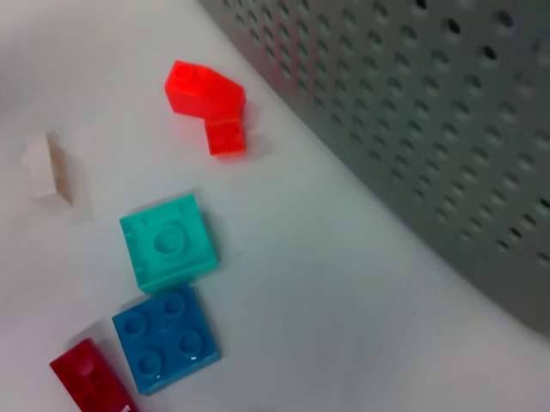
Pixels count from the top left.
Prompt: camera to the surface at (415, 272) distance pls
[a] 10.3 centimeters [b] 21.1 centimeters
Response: [b] 21.1 centimeters

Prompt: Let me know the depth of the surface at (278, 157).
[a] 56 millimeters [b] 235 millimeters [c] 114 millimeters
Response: [b] 235 millimeters

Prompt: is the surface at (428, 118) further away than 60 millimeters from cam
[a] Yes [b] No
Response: [a] Yes

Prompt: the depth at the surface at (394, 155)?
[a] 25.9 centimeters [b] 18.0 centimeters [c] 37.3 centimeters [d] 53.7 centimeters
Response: [b] 18.0 centimeters

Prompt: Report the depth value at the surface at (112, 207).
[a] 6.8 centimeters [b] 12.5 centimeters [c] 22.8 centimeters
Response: [c] 22.8 centimeters

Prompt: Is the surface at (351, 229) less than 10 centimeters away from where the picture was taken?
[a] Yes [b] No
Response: [b] No

